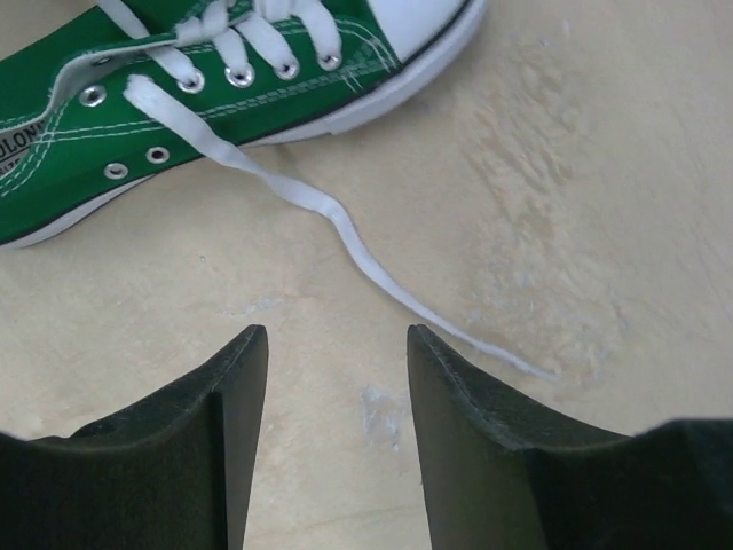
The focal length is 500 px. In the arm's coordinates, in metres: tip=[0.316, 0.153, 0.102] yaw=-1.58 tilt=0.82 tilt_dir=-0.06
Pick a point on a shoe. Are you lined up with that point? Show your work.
Shoe: pixel (273, 71)
Going straight down, the gripper lands at: (326, 299)
Error right in the picture: about -0.021 m
Error up in the picture: about 0.090 m
Picture right, in the arm's axes = (cos(yaw), sin(yaw)) = (cos(-1.58), sin(-1.58)) = (-0.009, -1.000)
Picture up, in the arm's axes = (-sin(yaw), cos(yaw)) = (1.000, -0.009)
Move = error right * picture right + error up * picture up = -0.021 * (-0.009, -1.000) + 0.090 * (1.000, -0.009) = (0.090, 0.020) m
New position = tip + move = (0.316, 0.153) + (0.090, 0.020) = (0.406, 0.173) m
Length of the move = sqrt(0.090^2 + 0.020^2) = 0.092 m
Lined up (within 0.02 m)? 0.092 >= 0.02, so no
